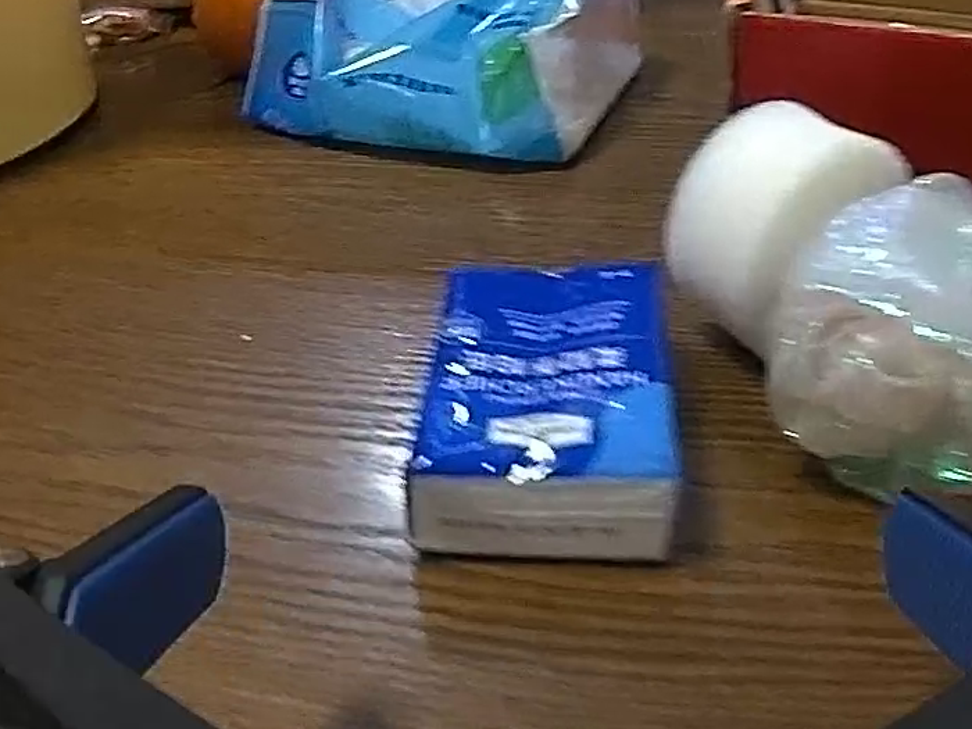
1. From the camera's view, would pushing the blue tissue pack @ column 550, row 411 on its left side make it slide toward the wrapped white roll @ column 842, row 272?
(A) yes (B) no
(A)
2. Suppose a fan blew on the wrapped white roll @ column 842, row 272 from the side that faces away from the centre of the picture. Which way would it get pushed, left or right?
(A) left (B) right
(A)
